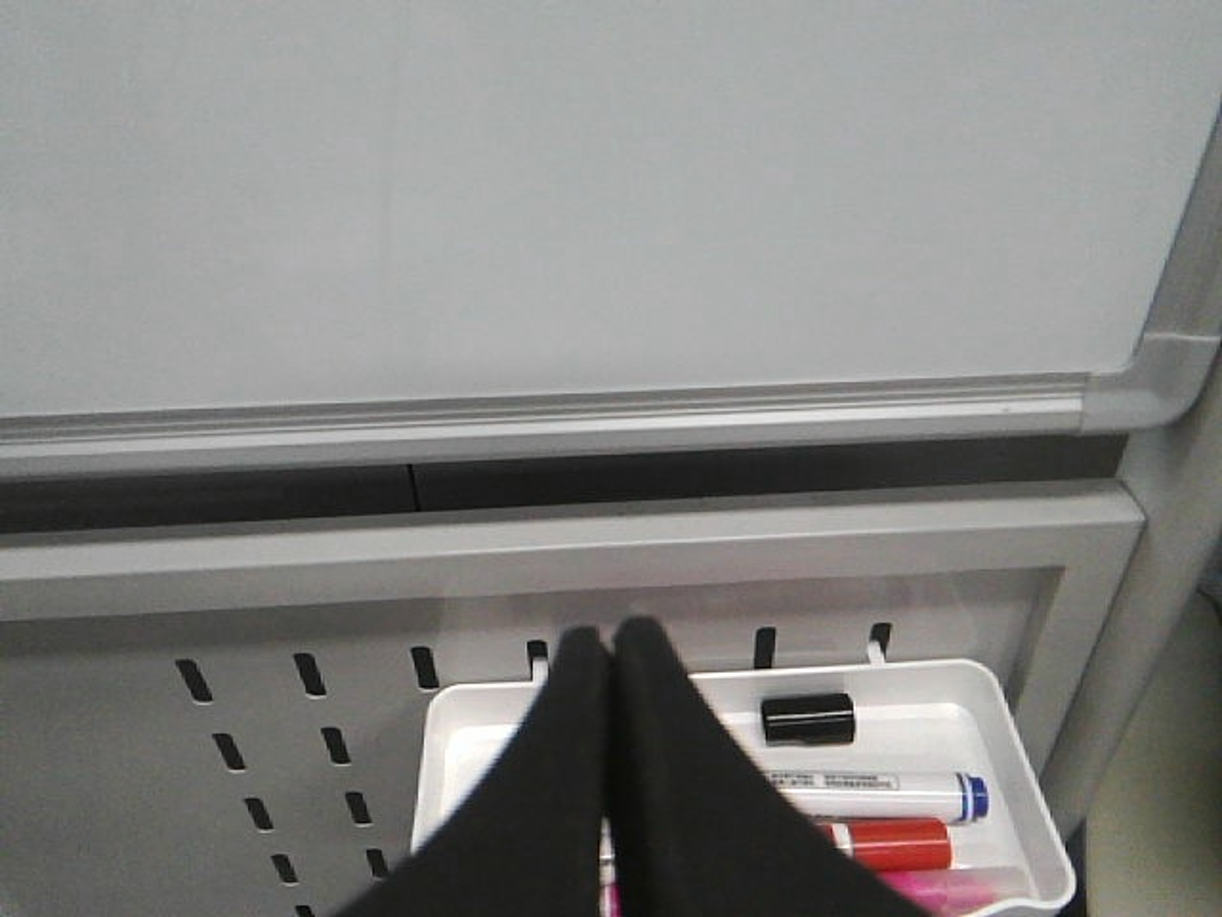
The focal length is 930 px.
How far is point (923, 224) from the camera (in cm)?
23.5
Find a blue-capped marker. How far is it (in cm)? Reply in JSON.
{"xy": [879, 786], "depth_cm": 31.0}
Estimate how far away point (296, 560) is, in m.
0.28
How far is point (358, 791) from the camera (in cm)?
38.8
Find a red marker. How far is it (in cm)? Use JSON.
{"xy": [883, 843], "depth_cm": 29.4}
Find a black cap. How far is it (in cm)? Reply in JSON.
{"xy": [806, 719], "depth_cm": 32.8}
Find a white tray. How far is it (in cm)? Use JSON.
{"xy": [955, 686], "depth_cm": 33.4}
